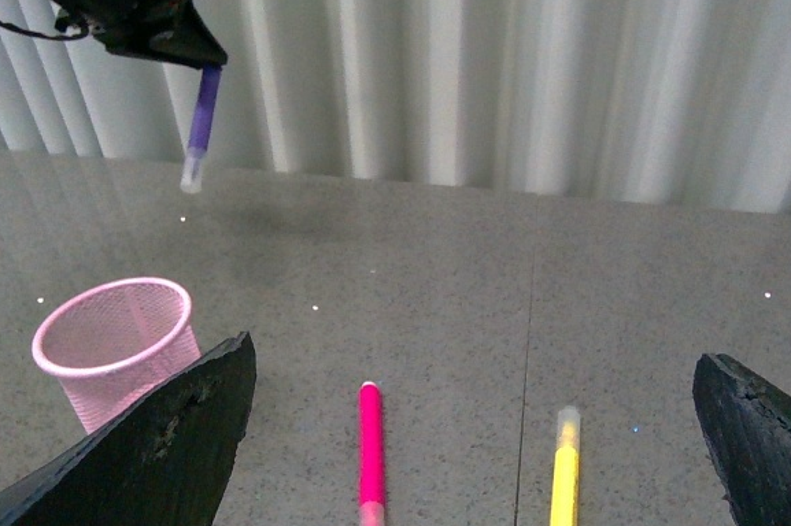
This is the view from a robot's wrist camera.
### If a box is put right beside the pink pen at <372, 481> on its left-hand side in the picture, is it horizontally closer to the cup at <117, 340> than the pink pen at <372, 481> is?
yes

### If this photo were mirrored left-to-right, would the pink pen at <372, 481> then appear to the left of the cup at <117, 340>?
yes

